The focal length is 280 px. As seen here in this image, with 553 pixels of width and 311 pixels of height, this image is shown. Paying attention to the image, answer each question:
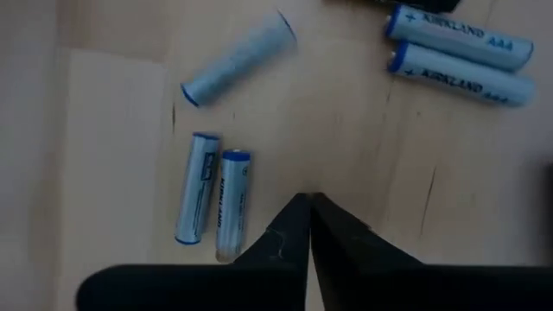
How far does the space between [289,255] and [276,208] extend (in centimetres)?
4.7

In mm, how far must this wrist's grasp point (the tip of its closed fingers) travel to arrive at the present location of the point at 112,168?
79

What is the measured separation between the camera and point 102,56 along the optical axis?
0.348ft

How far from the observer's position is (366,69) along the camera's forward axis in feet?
0.32

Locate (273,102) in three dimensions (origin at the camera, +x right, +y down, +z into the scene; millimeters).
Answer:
(-2, -20, 102)

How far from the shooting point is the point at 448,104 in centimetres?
9.5

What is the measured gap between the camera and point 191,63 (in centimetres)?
10.3

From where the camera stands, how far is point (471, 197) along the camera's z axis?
0.10 metres

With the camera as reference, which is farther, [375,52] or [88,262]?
[88,262]

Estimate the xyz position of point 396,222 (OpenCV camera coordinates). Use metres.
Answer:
(0.043, 0.024, 0.104)

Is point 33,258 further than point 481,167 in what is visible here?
Yes

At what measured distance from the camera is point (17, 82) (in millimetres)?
112

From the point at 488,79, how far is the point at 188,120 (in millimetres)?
100

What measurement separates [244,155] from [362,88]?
1.86 inches

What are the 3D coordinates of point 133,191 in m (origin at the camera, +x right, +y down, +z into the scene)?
(-0.059, 0.014, 0.114)

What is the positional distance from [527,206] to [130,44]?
154 mm

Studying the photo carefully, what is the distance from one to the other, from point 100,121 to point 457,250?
145 mm

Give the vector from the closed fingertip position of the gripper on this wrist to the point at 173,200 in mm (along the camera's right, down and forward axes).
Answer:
(-53, -1, 3)

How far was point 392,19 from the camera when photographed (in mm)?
86

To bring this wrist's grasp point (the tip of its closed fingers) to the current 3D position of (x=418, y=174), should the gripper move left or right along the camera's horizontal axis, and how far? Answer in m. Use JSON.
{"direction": "right", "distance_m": 0.039}

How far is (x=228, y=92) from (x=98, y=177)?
0.07m

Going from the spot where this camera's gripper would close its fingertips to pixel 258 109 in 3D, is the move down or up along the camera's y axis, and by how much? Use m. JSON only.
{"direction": "up", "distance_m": 0.036}

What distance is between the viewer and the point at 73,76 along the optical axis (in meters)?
0.11

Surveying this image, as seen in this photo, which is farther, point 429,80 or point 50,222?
point 50,222

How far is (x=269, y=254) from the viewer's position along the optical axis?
0.06 m
